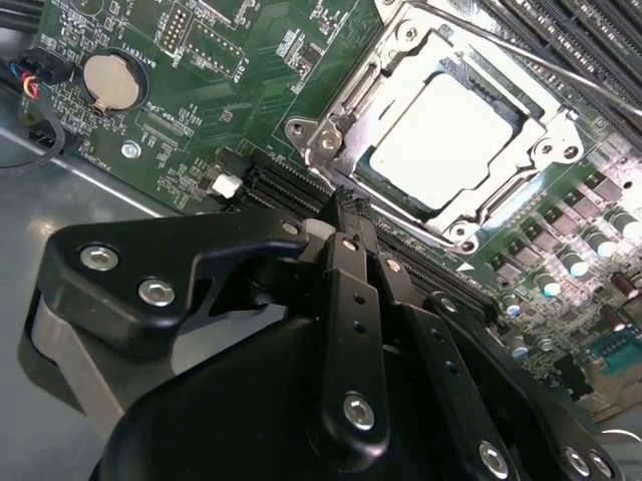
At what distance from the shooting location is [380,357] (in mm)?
77

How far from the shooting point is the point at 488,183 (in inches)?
6.32

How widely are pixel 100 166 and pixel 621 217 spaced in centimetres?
22.5

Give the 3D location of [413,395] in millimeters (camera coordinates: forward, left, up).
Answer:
(81, -19, -32)

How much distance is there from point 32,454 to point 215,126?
0.23 metres

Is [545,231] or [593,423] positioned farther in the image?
[593,423]

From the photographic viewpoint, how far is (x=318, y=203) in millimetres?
171

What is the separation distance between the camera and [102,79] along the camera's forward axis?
14.4cm

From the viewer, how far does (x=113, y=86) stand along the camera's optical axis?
14.5 centimetres

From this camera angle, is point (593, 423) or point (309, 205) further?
point (593, 423)

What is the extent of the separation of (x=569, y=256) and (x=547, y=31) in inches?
3.90

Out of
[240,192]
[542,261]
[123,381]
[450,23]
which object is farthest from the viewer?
[542,261]

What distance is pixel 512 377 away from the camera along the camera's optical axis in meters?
0.10

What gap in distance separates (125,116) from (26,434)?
0.715ft

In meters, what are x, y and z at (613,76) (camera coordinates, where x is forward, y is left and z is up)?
(0.140, -0.105, 0.058)

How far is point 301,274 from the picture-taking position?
11.1 centimetres

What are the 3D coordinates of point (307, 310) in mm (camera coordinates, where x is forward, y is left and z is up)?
(101, 3, -18)

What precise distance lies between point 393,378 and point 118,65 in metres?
0.14

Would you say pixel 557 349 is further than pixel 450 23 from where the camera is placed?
Yes

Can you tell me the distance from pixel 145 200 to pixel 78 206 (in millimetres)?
28

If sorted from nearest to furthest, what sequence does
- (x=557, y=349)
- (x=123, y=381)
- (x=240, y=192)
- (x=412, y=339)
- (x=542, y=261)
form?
(x=123, y=381) → (x=412, y=339) → (x=240, y=192) → (x=542, y=261) → (x=557, y=349)

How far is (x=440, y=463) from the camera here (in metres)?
0.07

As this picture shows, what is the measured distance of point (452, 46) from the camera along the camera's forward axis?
0.13 m
